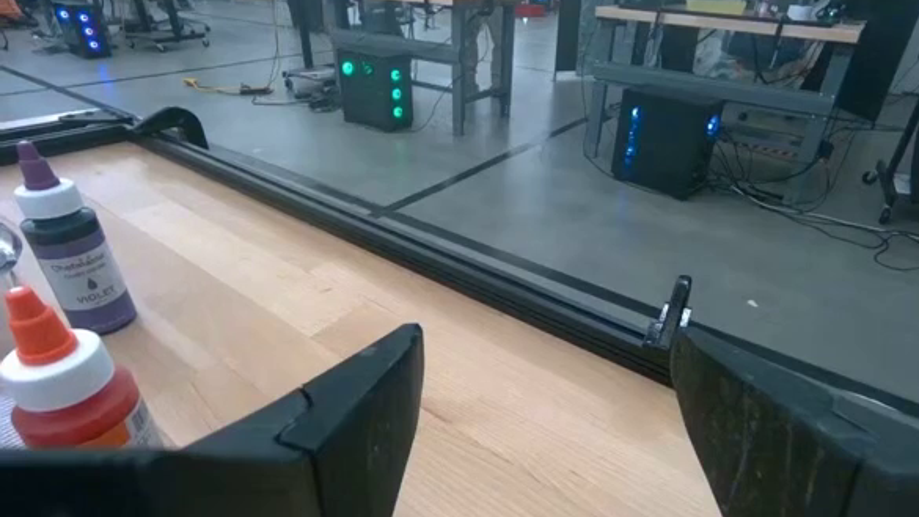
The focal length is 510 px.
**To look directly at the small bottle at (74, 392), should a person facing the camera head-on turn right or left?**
Right

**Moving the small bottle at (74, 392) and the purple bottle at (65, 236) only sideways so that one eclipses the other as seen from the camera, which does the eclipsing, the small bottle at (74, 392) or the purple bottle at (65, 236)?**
The small bottle

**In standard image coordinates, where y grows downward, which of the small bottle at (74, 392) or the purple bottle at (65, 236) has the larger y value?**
The small bottle

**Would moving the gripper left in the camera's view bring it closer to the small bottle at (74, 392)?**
Yes

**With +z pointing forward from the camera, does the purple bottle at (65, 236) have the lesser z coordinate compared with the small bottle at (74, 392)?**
No

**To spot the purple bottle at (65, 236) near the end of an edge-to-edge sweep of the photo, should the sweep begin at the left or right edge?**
Right

